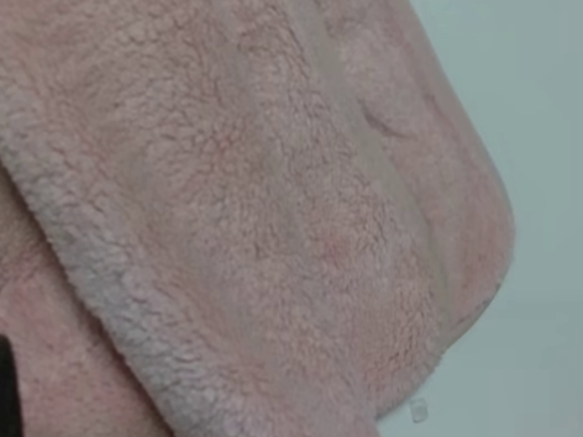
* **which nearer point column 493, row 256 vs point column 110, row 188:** Point column 110, row 188.
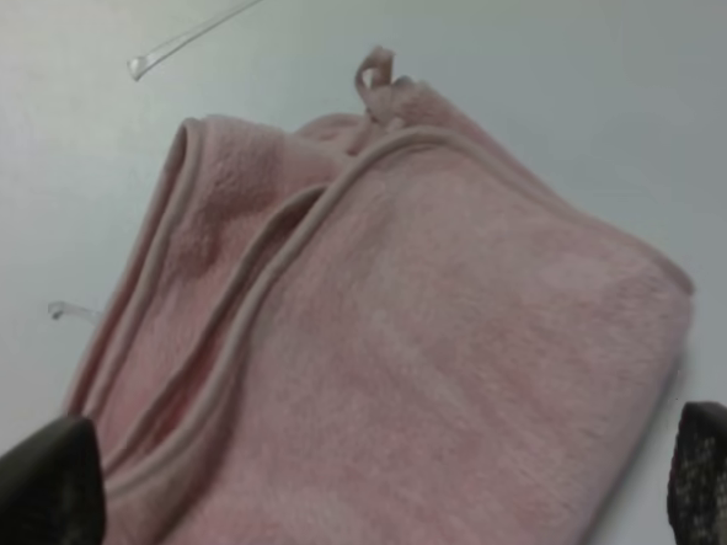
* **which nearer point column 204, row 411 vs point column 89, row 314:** Point column 204, row 411.
